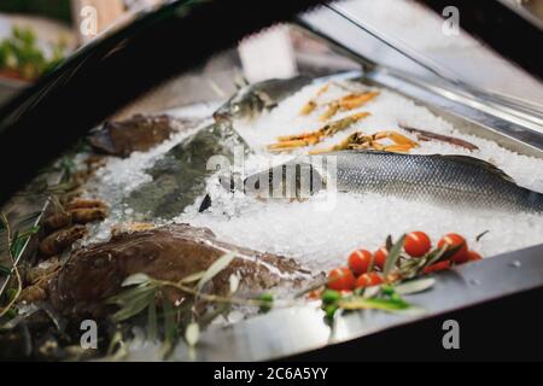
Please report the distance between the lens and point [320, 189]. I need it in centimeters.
89 centimeters

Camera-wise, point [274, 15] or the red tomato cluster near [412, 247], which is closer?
point [274, 15]

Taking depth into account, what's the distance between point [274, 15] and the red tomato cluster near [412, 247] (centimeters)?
34 centimeters

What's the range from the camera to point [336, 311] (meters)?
0.61 meters

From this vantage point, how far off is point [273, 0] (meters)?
0.48 meters

